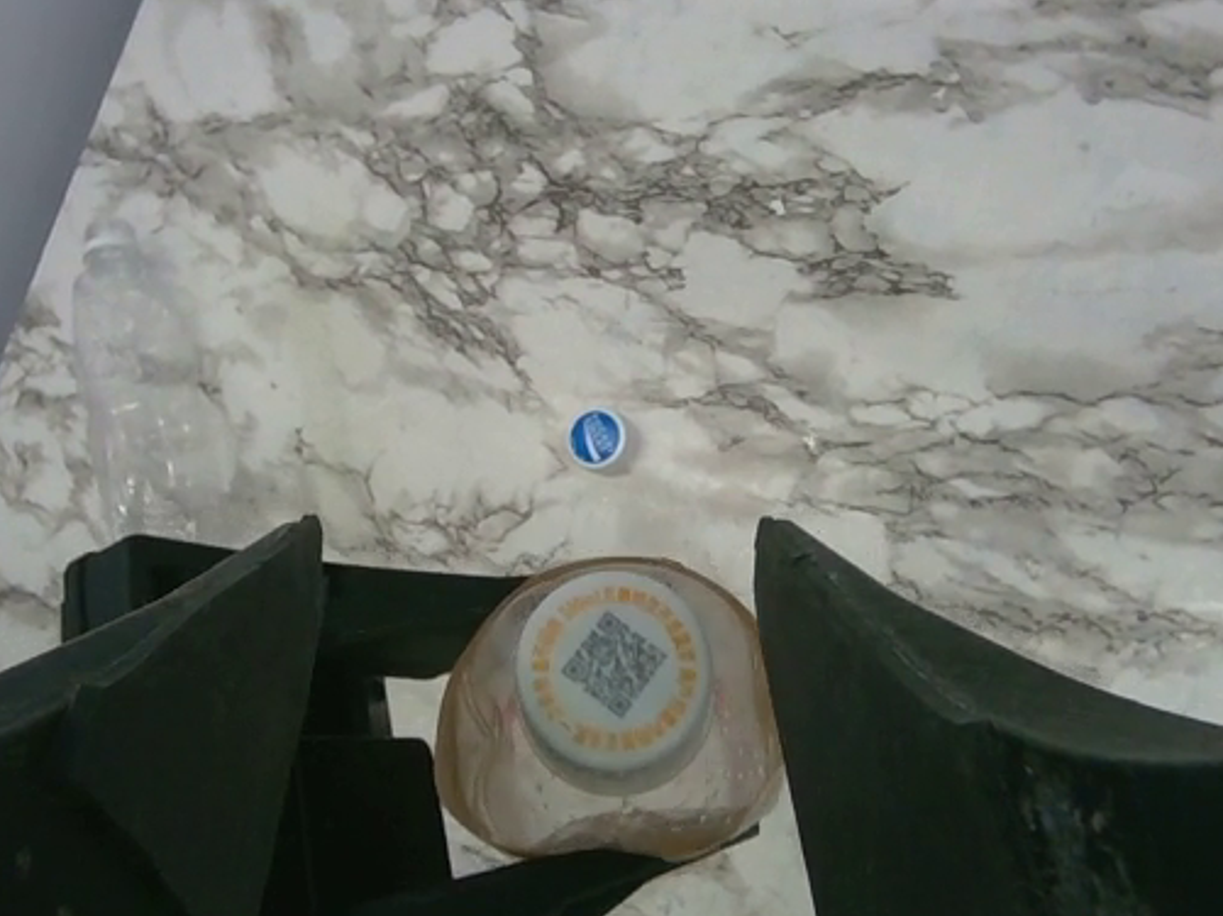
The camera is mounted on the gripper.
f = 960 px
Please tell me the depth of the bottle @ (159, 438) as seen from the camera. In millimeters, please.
561
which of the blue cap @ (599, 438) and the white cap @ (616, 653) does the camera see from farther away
blue cap
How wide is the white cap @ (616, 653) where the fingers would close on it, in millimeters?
28
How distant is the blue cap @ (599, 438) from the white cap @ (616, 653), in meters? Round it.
0.31
